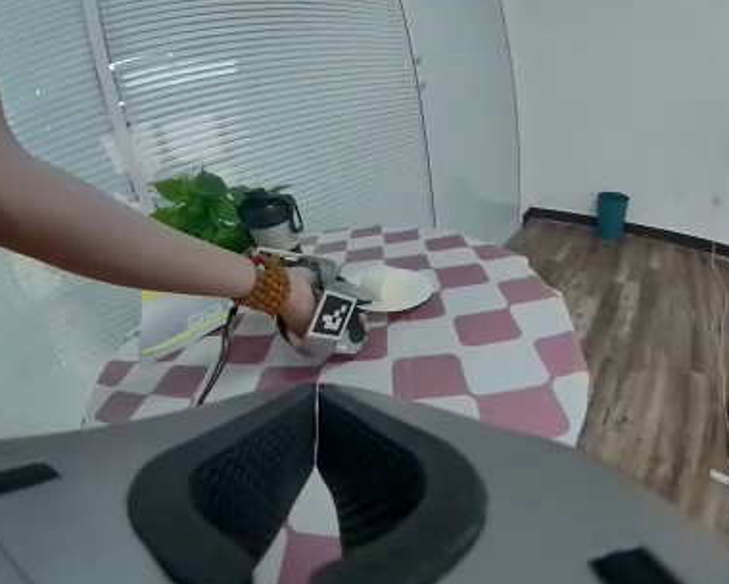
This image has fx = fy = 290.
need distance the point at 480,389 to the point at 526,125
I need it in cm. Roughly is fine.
216 centimeters
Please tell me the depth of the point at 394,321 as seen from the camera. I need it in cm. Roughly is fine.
44 centimeters
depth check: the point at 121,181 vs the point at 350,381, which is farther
The point at 121,181
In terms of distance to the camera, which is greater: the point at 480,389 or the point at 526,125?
The point at 526,125
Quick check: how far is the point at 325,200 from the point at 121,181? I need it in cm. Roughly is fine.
61 centimeters
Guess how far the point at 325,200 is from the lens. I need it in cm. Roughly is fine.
92 centimeters
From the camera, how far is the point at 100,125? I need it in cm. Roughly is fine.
44 centimeters
